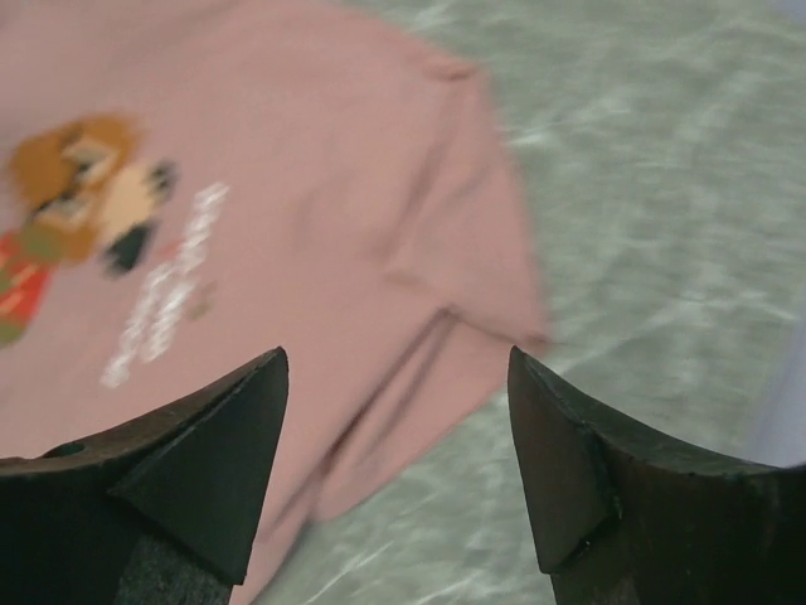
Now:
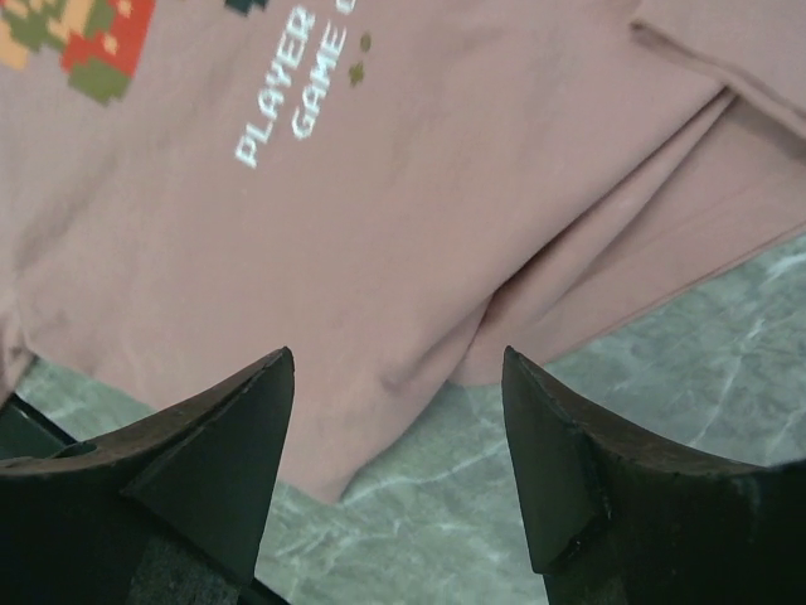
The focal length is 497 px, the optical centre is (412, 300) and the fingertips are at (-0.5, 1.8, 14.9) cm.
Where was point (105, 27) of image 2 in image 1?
[3, 294]
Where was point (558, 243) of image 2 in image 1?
[365, 414]
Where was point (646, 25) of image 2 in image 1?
[404, 272]
